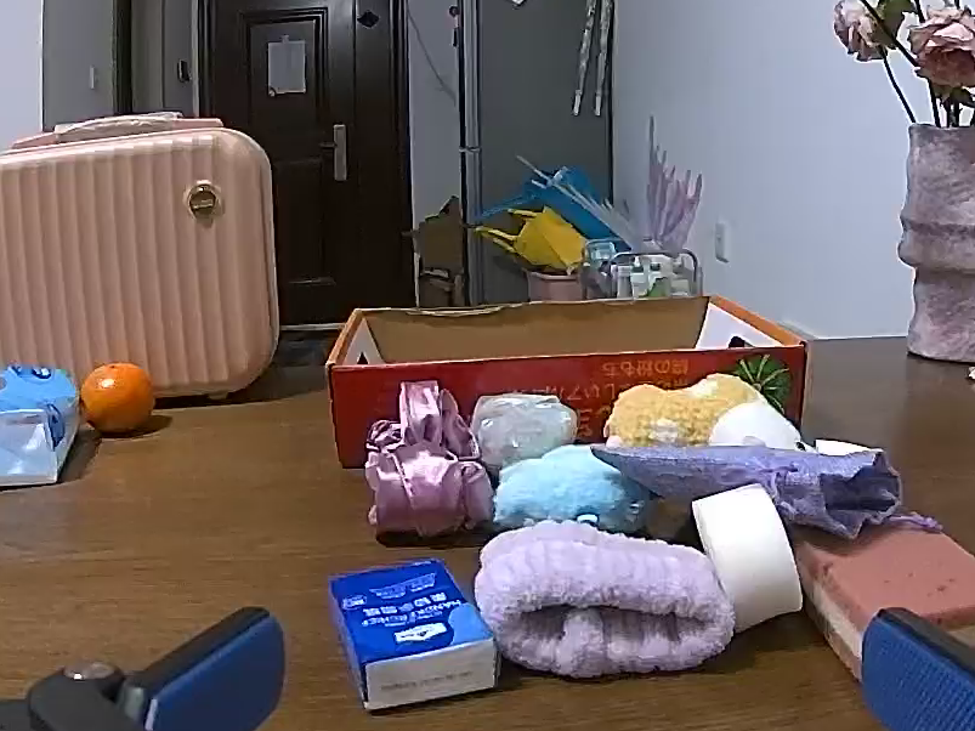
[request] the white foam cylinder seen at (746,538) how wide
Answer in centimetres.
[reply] 3.2
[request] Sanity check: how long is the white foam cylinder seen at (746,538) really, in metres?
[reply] 0.055
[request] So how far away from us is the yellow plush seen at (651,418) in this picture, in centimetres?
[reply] 55.6
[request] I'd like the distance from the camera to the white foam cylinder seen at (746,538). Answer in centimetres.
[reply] 35.8
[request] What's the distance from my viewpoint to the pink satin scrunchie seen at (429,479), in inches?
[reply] 18.3
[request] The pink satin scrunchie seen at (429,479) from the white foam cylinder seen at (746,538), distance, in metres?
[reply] 0.179
